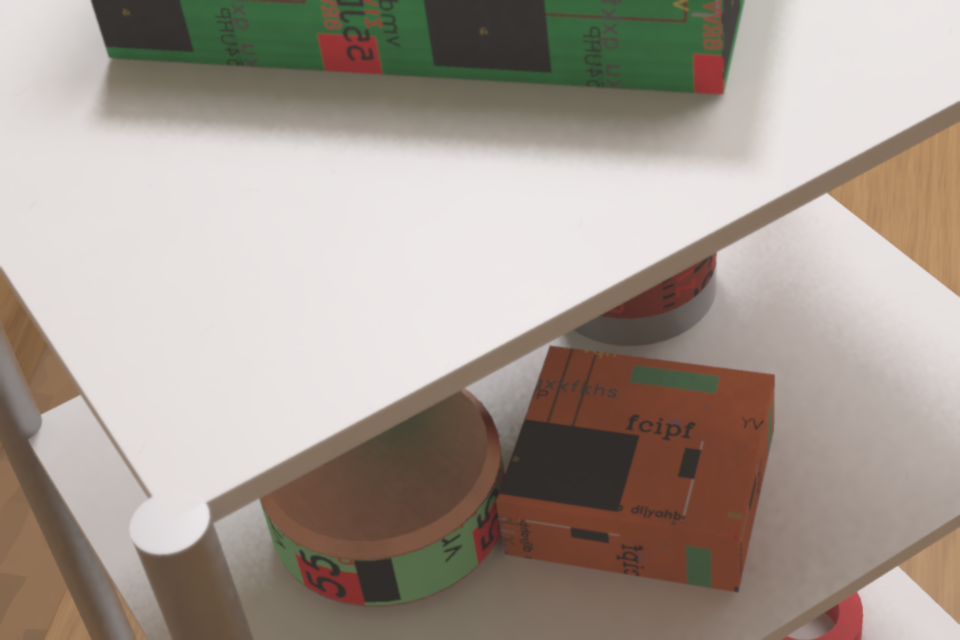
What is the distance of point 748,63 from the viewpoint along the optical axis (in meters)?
0.483

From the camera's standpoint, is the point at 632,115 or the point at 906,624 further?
the point at 906,624

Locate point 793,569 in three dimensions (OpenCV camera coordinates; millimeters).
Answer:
(105, 84, 594)

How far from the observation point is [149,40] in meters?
0.507

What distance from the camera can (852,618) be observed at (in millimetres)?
780

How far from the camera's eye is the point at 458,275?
43.6 centimetres

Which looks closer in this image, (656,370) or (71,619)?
(656,370)

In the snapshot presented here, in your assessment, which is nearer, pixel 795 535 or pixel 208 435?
pixel 208 435

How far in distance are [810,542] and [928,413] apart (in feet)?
0.240

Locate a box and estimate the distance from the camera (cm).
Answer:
(639, 467), 59.2 cm

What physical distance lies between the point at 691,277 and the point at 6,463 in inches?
52.63

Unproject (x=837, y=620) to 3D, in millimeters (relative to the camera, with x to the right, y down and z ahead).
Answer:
(161, 135, 794)

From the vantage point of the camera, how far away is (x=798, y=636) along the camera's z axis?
2.621 feet

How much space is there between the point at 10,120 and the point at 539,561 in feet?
0.766

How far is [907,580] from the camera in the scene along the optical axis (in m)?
0.814

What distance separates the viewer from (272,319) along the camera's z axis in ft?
1.419

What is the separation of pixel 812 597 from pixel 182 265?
0.831 feet

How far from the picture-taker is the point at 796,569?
1.949ft
